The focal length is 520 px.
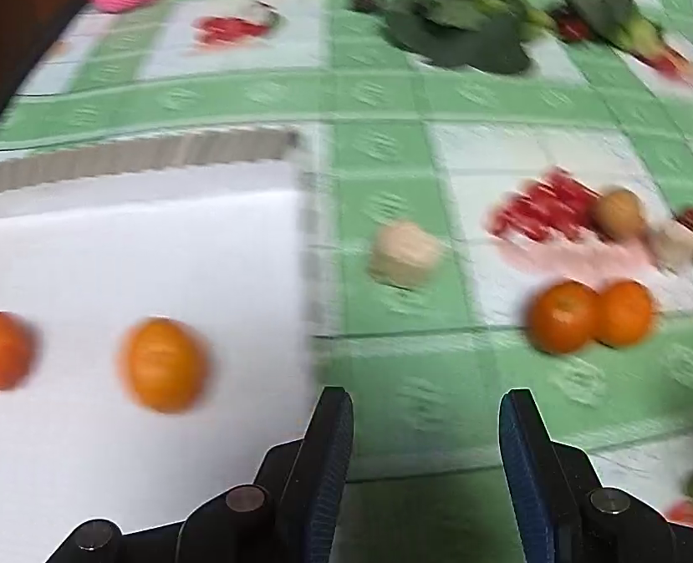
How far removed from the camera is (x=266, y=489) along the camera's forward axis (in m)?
0.085

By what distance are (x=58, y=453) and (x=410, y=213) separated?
7.57 inches

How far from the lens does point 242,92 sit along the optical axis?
1.017 ft

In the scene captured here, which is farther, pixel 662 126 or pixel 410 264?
pixel 662 126

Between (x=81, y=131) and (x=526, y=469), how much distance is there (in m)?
0.318

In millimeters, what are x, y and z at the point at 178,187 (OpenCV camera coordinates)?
(-84, -46, 243)

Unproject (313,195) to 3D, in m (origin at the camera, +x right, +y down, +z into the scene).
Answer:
(-0.017, -0.043, 0.255)

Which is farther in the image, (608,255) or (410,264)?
(608,255)

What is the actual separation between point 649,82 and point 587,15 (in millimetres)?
79

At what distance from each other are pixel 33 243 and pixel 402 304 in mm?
191

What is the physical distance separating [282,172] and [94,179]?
0.318 ft

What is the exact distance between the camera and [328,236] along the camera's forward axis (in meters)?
0.240

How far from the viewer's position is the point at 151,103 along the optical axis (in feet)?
1.002

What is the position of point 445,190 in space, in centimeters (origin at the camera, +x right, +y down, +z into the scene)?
(5.0, -4.7, 25.9)

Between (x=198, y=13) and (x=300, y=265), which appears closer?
(x=300, y=265)

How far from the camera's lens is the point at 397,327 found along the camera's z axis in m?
0.212

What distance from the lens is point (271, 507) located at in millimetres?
79

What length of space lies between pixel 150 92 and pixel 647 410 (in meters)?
0.342

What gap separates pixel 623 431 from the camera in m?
0.181

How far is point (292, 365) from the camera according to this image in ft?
0.650

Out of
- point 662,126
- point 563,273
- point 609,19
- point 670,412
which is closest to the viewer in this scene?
point 670,412

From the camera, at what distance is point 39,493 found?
16.2 centimetres

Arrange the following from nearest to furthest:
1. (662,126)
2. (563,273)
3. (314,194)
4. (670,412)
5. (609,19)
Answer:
1. (670,412)
2. (563,273)
3. (314,194)
4. (662,126)
5. (609,19)
